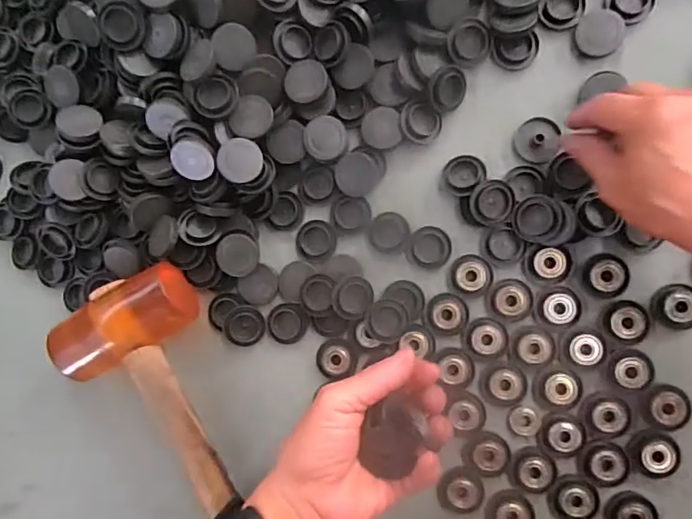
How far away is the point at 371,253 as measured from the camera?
0.40 meters

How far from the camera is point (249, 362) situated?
0.42 m

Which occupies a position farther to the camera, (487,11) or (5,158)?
(5,158)

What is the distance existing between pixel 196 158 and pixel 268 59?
3.63 inches

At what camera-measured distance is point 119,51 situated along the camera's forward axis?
38.5 cm

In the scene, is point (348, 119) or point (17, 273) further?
point (17, 273)

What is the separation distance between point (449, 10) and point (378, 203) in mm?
150

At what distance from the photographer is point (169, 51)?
0.38m

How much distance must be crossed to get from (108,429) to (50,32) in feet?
1.12

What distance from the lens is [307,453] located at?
277mm

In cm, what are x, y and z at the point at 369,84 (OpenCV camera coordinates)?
(1.9, -13.6, 39.9)

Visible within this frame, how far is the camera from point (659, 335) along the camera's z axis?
0.37 metres

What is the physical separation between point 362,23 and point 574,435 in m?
0.34

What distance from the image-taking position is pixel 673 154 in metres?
0.26

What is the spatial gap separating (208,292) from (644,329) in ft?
1.09

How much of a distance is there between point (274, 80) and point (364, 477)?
0.928ft

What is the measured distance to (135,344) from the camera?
1.316ft

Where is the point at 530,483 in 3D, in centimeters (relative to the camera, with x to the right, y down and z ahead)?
(13.3, 16.1, 36.9)

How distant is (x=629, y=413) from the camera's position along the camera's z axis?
36.7cm

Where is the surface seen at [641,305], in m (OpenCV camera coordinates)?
(0.212, 0.033, 0.368)
